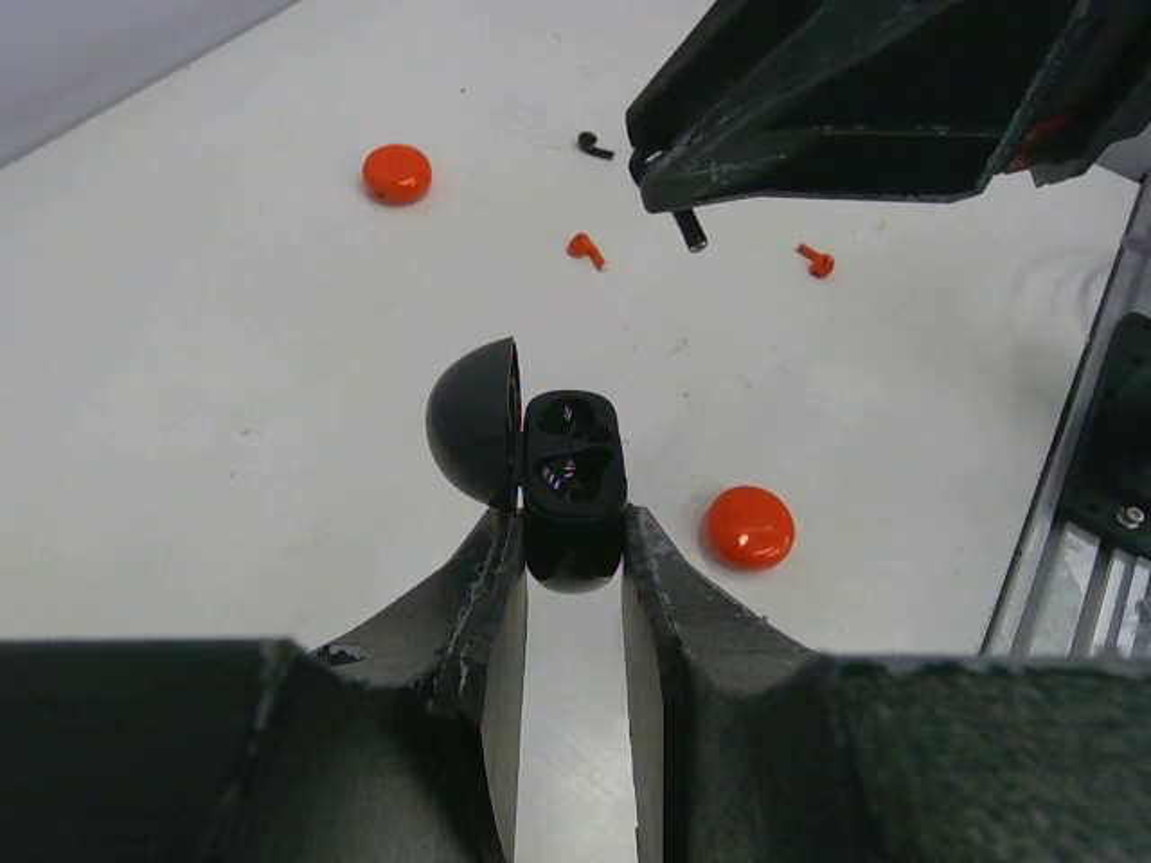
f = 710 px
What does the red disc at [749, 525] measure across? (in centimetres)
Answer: Roughly 4.8 centimetres.
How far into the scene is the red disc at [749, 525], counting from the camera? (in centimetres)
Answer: Roughly 38.4 centimetres.
